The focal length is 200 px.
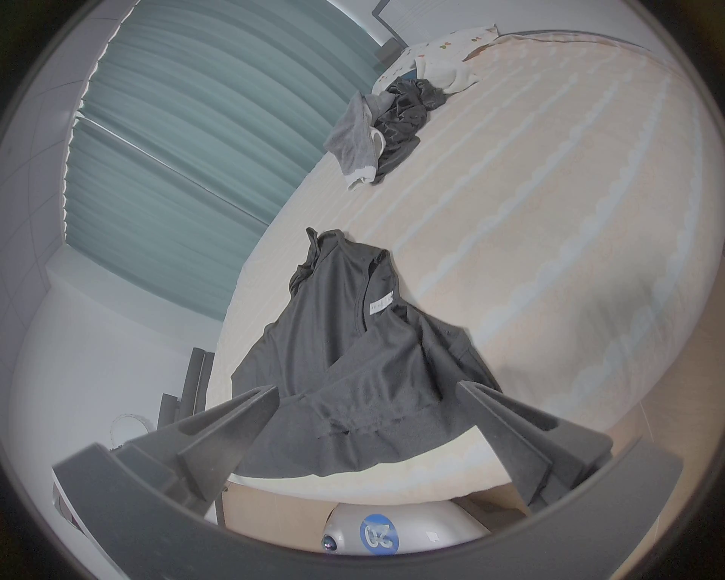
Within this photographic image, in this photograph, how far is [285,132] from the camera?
1151 millimetres

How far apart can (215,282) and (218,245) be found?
507 mm

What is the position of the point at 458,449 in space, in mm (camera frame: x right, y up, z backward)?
(71, -118, -111)

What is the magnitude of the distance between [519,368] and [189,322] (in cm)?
294.0

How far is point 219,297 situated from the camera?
2.047m

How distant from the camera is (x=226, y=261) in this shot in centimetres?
175.1

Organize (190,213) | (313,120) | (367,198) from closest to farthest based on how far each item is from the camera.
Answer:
(367,198) → (313,120) → (190,213)

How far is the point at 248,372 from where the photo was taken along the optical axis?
0.438 m

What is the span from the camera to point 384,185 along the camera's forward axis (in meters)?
0.346

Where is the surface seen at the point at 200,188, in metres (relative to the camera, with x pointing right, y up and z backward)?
(-1.329, 0.831, -1.210)

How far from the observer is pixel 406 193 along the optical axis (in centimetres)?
28.3

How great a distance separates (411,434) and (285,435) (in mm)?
217

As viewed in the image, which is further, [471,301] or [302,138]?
[302,138]

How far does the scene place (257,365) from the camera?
410 millimetres

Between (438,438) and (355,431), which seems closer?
(438,438)

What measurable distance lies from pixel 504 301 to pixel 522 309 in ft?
0.052

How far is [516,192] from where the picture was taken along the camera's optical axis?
15.4 cm

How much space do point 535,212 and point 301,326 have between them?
1.168ft

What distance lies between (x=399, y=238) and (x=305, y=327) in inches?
8.16

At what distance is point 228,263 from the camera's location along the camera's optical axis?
176.8 centimetres

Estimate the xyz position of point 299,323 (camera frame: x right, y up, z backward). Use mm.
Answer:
(-113, -59, -342)

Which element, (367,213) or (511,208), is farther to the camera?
(367,213)

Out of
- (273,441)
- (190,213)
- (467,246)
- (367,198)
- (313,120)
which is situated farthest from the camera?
(190,213)
